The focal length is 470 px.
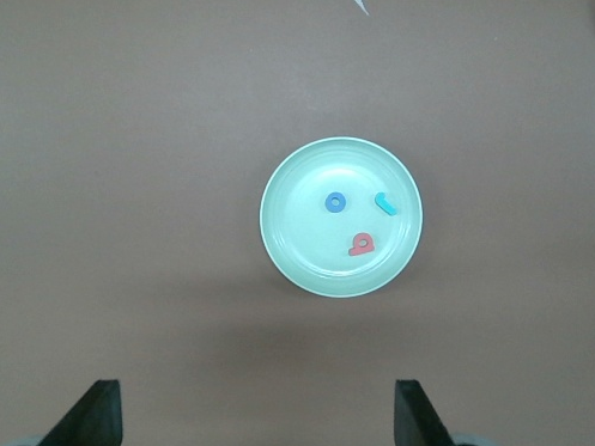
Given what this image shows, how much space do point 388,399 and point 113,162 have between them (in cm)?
47.5

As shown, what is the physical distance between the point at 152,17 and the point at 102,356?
446 millimetres

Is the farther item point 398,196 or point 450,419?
point 450,419

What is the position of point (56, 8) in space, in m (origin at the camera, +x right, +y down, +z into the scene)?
(-0.302, -0.268, 0.566)

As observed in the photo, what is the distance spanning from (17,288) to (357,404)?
1.563 ft

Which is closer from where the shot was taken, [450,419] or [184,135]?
[184,135]

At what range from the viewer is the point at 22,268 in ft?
1.976

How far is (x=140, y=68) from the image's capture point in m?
0.573

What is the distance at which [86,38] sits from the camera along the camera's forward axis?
57.0 cm

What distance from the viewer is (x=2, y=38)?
0.570m

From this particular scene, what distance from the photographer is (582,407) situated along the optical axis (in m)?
0.618

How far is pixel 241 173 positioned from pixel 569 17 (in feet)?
1.467

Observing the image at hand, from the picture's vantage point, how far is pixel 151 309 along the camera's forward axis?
1.992 ft

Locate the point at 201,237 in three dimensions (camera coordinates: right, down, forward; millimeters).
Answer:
(-124, 18, 597)

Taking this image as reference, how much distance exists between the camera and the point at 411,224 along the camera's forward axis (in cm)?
57.1

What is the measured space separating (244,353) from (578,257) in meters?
0.448

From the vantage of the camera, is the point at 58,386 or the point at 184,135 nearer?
the point at 184,135

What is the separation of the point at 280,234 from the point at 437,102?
256mm

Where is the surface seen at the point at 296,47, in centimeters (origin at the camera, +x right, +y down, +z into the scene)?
(-0.2, -21.8, 57.0)

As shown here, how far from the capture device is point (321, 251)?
58.9 centimetres

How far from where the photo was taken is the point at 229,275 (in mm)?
602
